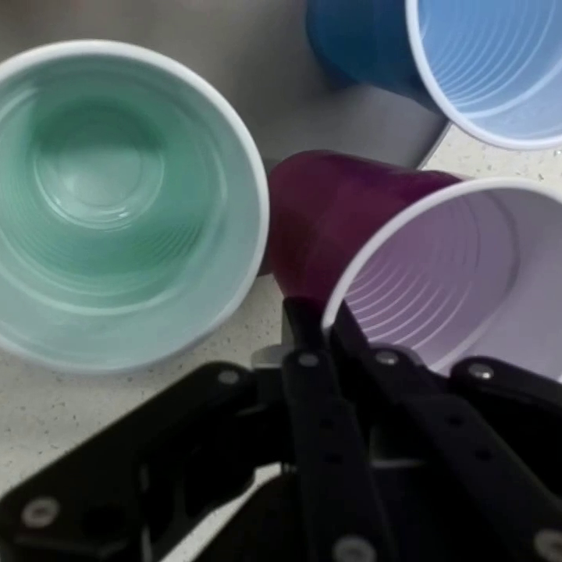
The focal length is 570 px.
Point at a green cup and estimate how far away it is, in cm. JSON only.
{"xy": [97, 200], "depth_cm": 26.8}
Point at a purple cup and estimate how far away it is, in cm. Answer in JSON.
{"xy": [454, 256], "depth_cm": 20.9}
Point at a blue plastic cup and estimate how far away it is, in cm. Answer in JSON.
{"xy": [528, 67], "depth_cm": 20.2}
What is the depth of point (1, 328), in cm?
16.2
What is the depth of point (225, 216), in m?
0.185
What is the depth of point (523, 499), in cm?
7.7
